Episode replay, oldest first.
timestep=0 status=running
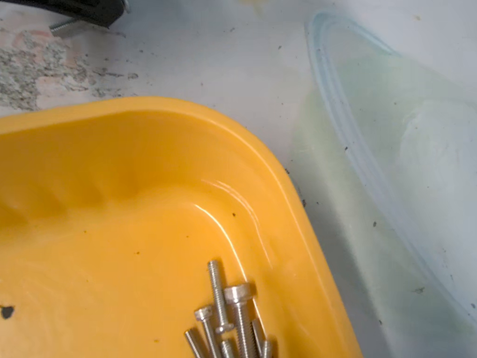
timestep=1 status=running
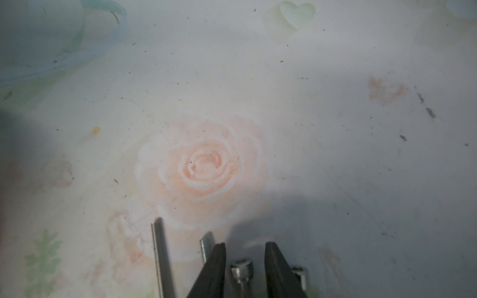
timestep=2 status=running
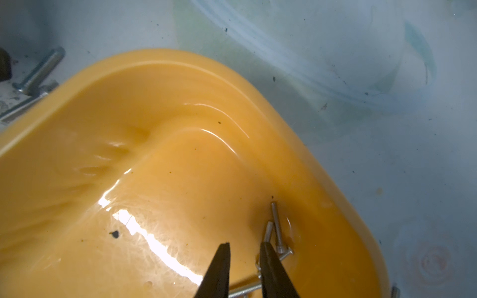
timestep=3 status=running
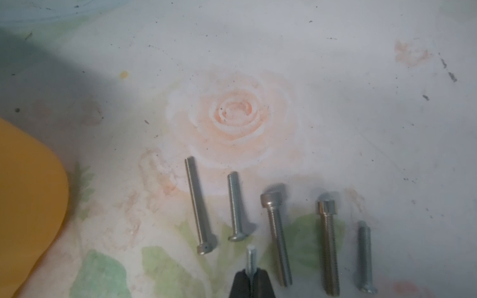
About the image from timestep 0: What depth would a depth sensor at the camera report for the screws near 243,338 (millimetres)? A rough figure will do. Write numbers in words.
One hundred fifty-two millimetres
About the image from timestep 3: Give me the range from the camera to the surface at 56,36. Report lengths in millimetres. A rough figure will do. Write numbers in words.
One hundred seventy-eight millimetres
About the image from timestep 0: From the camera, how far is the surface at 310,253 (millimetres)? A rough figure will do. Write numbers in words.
One hundred eighteen millimetres
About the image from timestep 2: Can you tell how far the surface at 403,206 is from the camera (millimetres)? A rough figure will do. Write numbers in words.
One hundred fifty-four millimetres
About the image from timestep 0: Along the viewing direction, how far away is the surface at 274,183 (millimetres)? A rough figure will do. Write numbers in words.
One hundred thirty millimetres
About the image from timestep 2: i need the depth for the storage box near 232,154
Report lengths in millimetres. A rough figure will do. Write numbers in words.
One hundred twenty-eight millimetres
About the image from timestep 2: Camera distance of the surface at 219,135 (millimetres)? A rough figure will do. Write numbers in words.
One hundred twenty-six millimetres
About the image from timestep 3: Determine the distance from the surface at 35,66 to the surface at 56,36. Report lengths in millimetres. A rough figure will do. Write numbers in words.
Twenty-nine millimetres
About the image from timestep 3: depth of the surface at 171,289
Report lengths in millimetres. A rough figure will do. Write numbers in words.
One hundred seventeen millimetres
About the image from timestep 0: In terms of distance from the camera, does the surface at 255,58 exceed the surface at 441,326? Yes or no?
Yes
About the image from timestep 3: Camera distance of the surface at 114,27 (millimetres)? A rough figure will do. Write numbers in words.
One hundred eighty-two millimetres
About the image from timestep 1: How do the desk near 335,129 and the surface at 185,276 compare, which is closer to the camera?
The surface at 185,276
